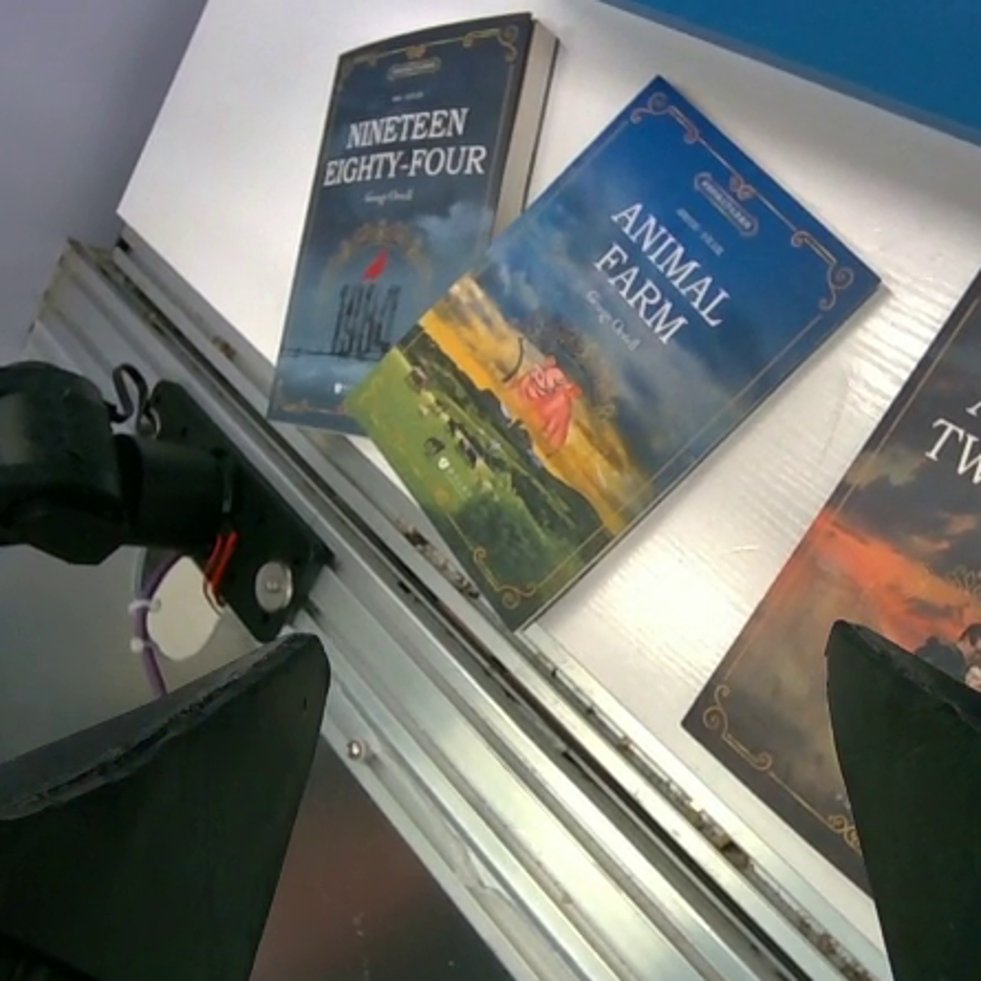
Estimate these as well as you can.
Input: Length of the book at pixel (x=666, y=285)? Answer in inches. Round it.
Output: It comes to about 8 in.
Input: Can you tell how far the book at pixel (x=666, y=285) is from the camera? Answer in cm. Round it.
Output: It's 36 cm away.
